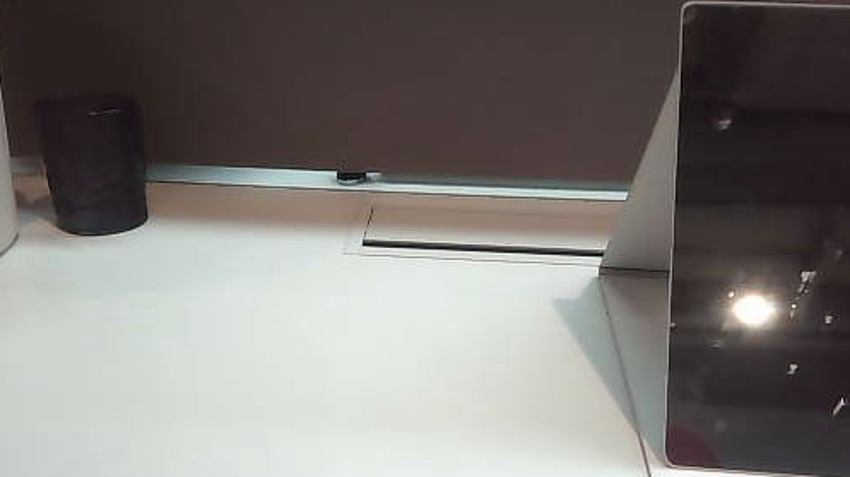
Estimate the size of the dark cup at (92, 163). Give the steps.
Actual size ≈ 11.1 cm
Endpoints: (85, 94), (100, 233)
Size in pixels = √((100 - 85)² + (233 - 94)²) = 140 px
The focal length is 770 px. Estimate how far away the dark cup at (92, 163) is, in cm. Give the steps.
Distance from the camera = focal length × actual size / size in pixels = 770 × 11.1 / 140 = 61.0 cm
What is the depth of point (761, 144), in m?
0.38
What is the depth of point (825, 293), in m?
0.38
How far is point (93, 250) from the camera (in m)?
0.61
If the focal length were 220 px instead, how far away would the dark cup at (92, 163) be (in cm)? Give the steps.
Distance from the camera = focal length × actual size / size in pixels = 220 × 11.1 / 140 = 17.4 cm
